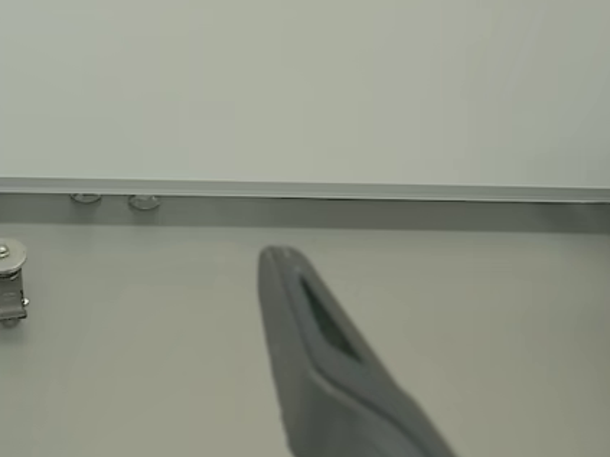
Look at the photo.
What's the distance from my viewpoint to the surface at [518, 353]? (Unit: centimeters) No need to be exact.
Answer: The surface at [518, 353] sits about 80 cm away.
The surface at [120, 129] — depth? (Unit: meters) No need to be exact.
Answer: 0.74 m or so.
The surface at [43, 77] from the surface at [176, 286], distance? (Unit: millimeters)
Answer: approx 269 mm
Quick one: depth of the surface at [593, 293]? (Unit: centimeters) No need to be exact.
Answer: Close to 91 cm.
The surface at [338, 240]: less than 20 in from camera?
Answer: no
